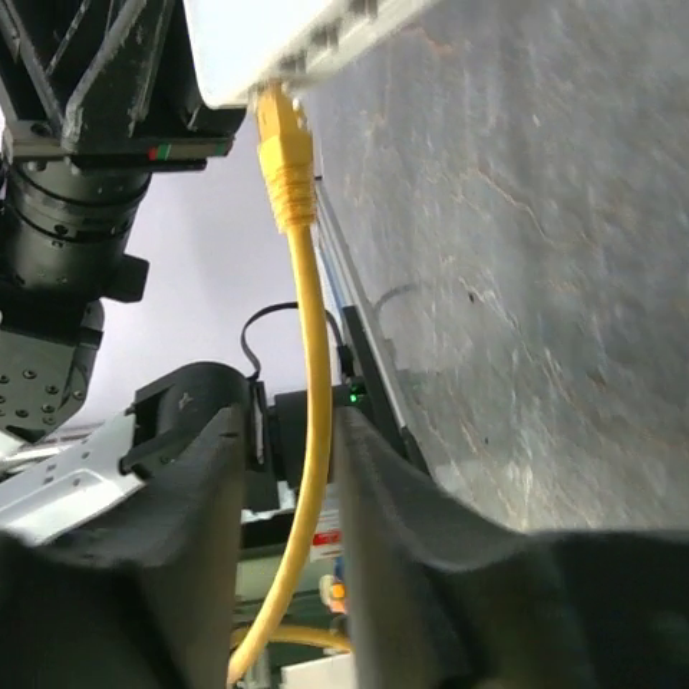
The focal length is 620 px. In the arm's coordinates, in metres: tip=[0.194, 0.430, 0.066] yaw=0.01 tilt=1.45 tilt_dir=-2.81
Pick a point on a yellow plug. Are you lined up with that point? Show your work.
Yellow plug: at (283, 144)
Where the gripper would land if it went straight down: (531, 387)
Offset right in the picture ~ -0.054 m
Offset up in the picture ~ 0.033 m
Picture right, in the arm's axes = (cos(yaw), sin(yaw)) = (cos(0.01), sin(0.01)) = (1.000, 0.010)
Picture up, in the arm's axes = (-sin(yaw), cos(yaw)) = (-0.010, 1.000)
Move = offset right * picture right + offset up * picture up = -0.054 * (1.000, 0.010) + 0.033 * (-0.010, 1.000) = (-0.054, 0.032) m
Target = tip + move = (0.194, 0.430) + (-0.054, 0.032) = (0.140, 0.462) m
Length of the move = sqrt((-0.054)**2 + 0.032**2) = 0.063 m
Lined up (within 0.02 m)? 0.063 >= 0.02, so no
